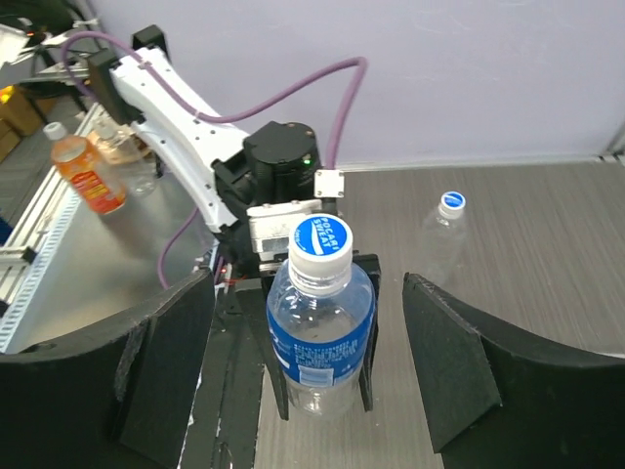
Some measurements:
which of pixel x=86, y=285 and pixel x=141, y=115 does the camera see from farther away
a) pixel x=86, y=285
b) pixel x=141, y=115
a) pixel x=86, y=285
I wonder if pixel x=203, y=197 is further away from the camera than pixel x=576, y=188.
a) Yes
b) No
b) No
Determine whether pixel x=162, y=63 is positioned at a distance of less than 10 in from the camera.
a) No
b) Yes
a) No
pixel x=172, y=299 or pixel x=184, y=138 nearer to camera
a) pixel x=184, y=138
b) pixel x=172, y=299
b) pixel x=172, y=299
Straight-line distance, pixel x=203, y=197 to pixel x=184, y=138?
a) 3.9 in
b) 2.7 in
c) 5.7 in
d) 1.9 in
c) 5.7 in
